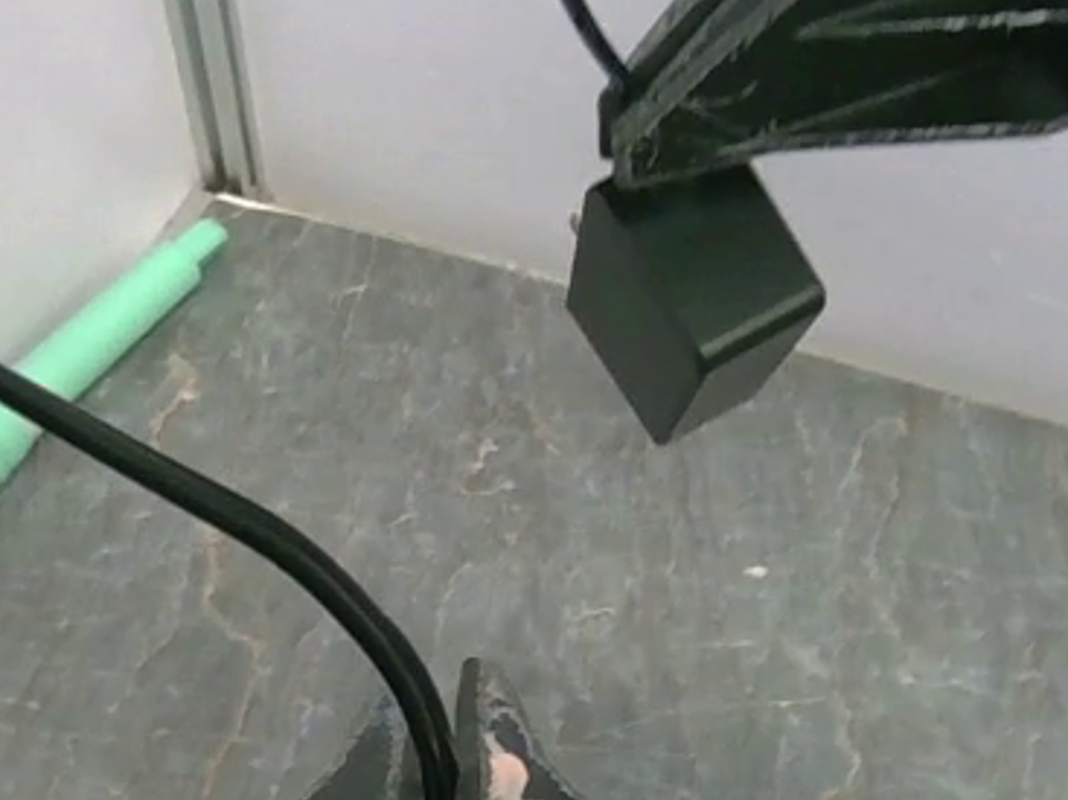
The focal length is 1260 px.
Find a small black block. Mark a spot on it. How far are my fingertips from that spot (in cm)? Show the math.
Where the fingertips would meet: pixel (443, 685), depth: about 14.9 cm
Small black block: pixel (688, 306), depth: about 24.3 cm
Ahead = object depth - fingertip depth = 24.3 - 14.9 = 9.4 cm
Right of the fingertips: about 4.6 cm
Down from the fingertips: about -6.1 cm
Distance = sqrt(ahead^2 + right^2 + down^2) = sqrt(9.4^2 + 4.6^2 + (-6.1)^2) = 12.1 cm
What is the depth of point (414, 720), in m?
0.121
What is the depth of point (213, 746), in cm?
56.1
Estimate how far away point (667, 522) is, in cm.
63.0
